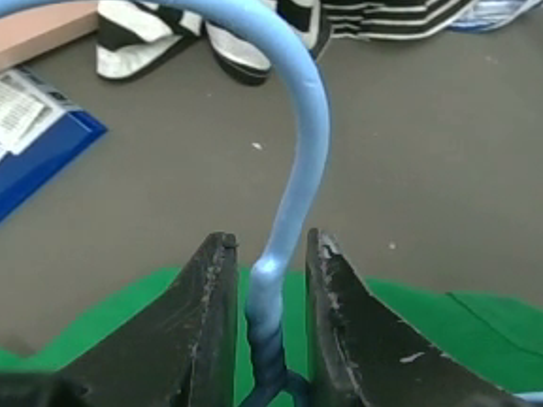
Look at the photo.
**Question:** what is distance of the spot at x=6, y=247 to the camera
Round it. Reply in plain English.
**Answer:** Looks like 43 centimeters.

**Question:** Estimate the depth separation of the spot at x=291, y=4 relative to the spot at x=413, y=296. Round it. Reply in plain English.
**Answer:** Estimated 8 centimeters.

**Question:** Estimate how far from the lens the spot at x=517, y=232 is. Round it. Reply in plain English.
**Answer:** 45 centimeters or so.

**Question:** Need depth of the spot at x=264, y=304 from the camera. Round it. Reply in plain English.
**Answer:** I'd estimate 13 centimeters.

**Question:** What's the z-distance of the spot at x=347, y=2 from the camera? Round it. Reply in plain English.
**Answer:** It's about 50 centimeters away.

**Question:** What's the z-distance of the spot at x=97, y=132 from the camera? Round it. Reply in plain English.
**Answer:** I'd say 47 centimeters.

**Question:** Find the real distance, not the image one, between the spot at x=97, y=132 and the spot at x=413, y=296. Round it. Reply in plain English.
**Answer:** 23 centimeters or so.

